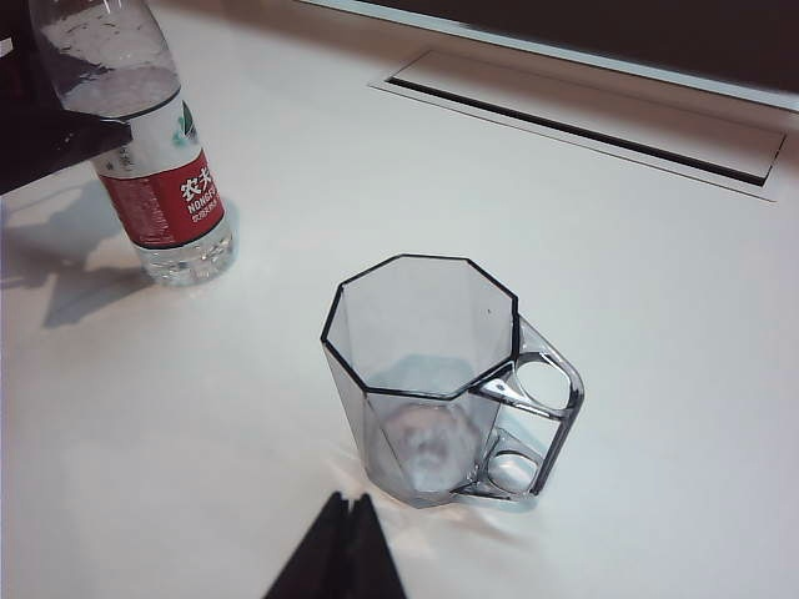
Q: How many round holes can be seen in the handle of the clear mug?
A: Two holes
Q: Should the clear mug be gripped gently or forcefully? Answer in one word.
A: Gently
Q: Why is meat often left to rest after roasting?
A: Resting helps the meat keep more of its juices when it is sliced.
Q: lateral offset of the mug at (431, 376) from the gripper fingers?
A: Estimate: 1.8 centimetres to the right.
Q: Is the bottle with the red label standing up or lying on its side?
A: The bottle is standing upright.
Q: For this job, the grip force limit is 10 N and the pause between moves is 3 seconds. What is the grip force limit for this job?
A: 10 N
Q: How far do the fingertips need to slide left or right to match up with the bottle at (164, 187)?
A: From here, 14.2 centimetres to the left.
